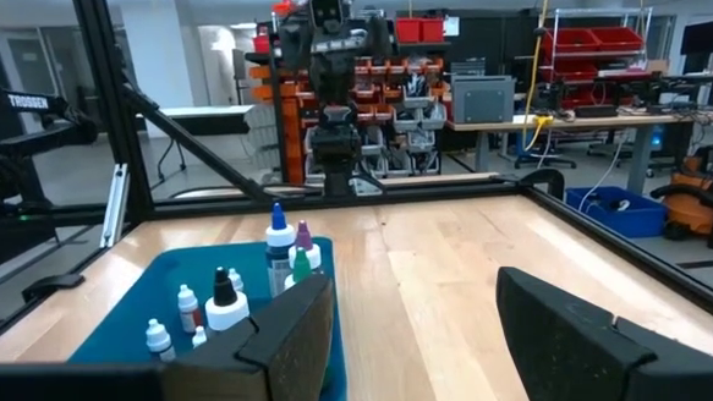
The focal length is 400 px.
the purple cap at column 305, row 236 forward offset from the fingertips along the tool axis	21.4 cm
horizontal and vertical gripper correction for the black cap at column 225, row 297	Left by 11.1 cm, down by 8.8 cm
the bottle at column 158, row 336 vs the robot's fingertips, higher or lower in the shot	Lower
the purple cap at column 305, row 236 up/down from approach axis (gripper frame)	Down by 8.1 cm
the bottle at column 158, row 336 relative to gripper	Left by 19.5 cm, down by 15.7 cm, forward by 17.7 cm
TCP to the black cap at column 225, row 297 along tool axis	13.0 cm
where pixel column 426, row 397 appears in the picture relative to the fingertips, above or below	Below
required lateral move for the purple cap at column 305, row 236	Left
